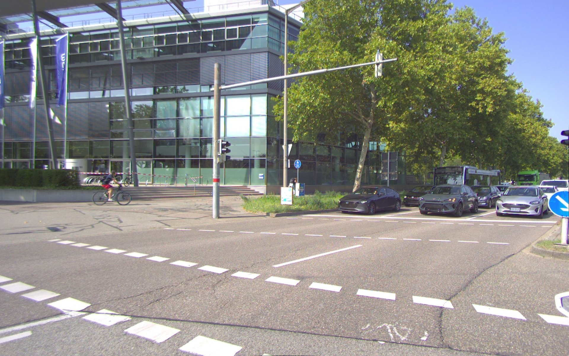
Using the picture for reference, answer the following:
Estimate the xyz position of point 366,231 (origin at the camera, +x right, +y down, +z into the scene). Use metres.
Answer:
(2.44, 1.53, 8.96)

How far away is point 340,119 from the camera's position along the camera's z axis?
24747mm

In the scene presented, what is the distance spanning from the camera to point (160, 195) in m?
21.0

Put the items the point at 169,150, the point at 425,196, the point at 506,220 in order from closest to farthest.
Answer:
1. the point at 506,220
2. the point at 425,196
3. the point at 169,150

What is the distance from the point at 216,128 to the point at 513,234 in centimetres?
1089

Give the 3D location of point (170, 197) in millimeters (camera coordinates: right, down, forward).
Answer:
(-7993, 1166, 20079)

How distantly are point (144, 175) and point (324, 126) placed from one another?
53.4 ft

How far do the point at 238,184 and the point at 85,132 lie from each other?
1816cm

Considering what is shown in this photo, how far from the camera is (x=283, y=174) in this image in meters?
15.2

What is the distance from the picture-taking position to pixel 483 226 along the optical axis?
1020cm

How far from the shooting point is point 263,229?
9.11 meters

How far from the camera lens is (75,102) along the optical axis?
31.4 metres

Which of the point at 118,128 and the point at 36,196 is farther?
the point at 118,128

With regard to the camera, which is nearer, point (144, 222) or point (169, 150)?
point (144, 222)

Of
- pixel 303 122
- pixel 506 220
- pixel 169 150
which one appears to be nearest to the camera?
pixel 506 220

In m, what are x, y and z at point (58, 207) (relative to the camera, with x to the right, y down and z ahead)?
(-10.18, 1.16, 13.04)

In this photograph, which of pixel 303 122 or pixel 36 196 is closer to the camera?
pixel 36 196

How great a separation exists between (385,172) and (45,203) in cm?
2280

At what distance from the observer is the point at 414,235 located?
837cm

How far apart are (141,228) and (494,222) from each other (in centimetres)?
1271

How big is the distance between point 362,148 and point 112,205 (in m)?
16.1

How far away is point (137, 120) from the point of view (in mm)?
36419

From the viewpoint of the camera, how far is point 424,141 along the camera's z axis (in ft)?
119
